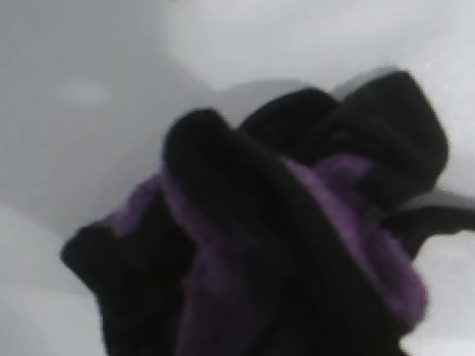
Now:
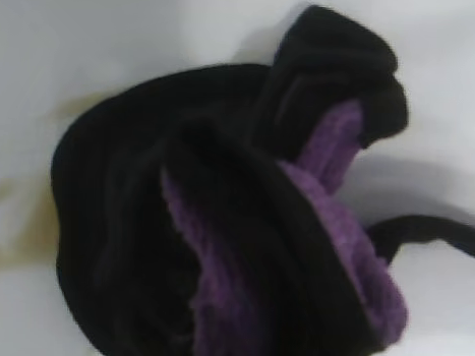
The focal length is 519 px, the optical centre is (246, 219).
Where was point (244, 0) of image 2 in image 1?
out of view
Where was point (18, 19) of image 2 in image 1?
out of view
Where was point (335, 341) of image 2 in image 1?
on the gripper
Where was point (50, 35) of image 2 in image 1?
out of view
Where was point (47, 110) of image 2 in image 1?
out of view
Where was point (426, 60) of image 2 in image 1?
out of view
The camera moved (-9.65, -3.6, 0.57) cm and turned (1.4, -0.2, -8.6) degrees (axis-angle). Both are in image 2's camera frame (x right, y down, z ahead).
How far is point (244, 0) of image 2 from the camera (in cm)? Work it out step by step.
In image 1: out of view, so can't triangulate
Depth ≈ 12.6 cm
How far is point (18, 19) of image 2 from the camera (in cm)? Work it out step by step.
In image 1: out of view, so can't triangulate
Depth ≈ 13.4 cm
